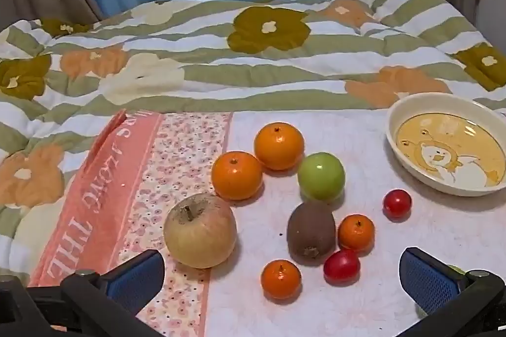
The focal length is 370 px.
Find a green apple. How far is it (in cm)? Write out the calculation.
Location: (322, 172)
Opposite edges: (297, 176), (345, 176)
Size in the image = 345 − 297 = 48 px
Real size ≈ 5.0 cm
Depth = focal length × real size ÷ size in the image = 370 × 5.0 ÷ 48 = 38.5 cm
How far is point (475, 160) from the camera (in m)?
0.44
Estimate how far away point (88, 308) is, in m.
0.07
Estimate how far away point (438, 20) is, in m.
1.10
